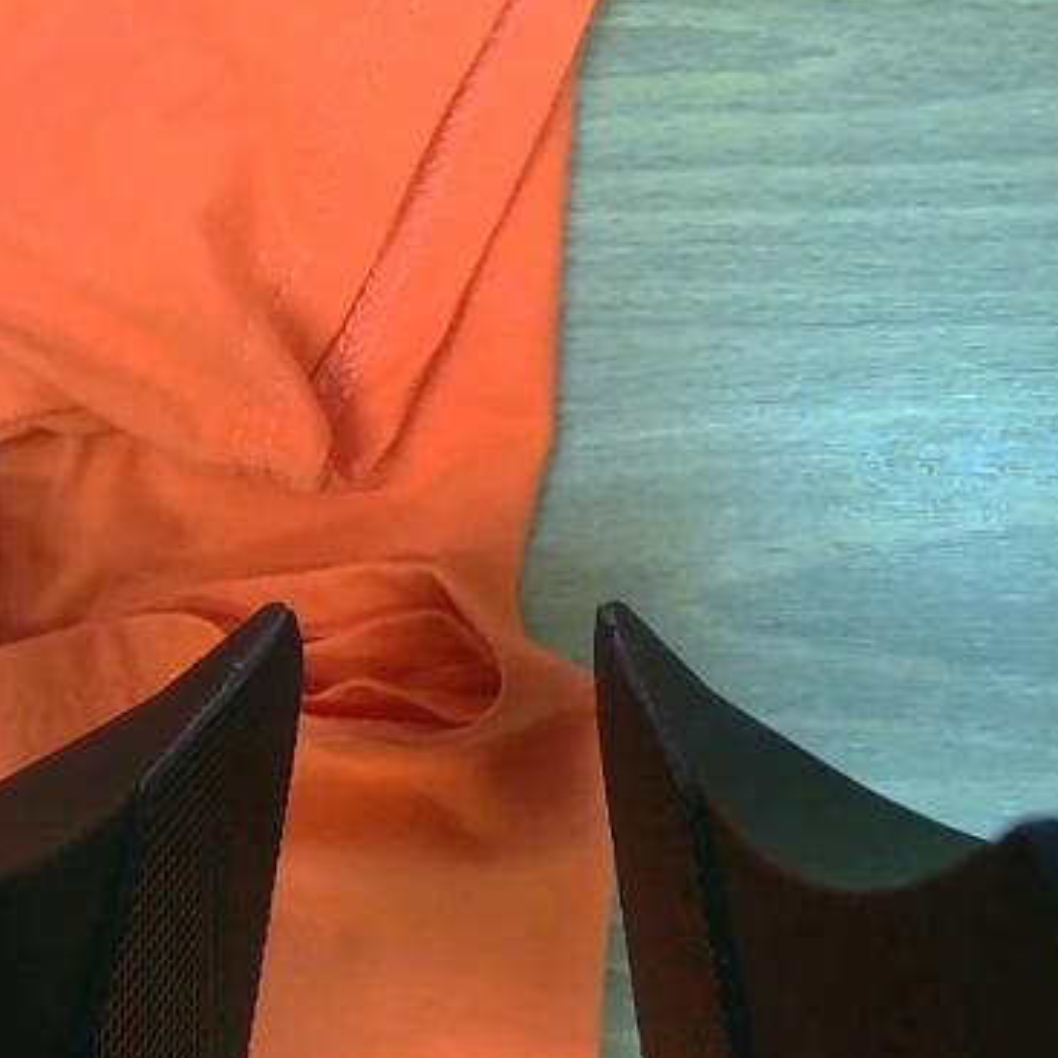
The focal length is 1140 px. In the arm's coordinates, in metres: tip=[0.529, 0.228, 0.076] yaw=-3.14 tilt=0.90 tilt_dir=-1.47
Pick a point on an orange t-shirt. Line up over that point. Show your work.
Orange t-shirt: at (64, 165)
Going straight down, the gripper lands at: (468, 613)
Gap right in the picture ~ -0.072 m
Gap up in the picture ~ 0.076 m
Picture right, in the arm's axes = (cos(yaw), sin(yaw)) = (cos(-3.14), sin(-3.14)) = (-1.000, -0.002)
Picture up, in the arm's axes = (-sin(yaw), cos(yaw)) = (0.002, -1.000)
Move = gap right * picture right + gap up * picture up = -0.072 * (-1.000, -0.002) + 0.076 * (0.002, -1.000) = (0.072, -0.076) m
Target = tip + move = (0.529, 0.228) + (0.072, -0.076) = (0.601, 0.152) m
Distance to move = sqrt(0.072**2 + (-0.076)**2) = 0.105 m
Lined up before moving (within 0.02 m)? 0.105 >= 0.02, so no
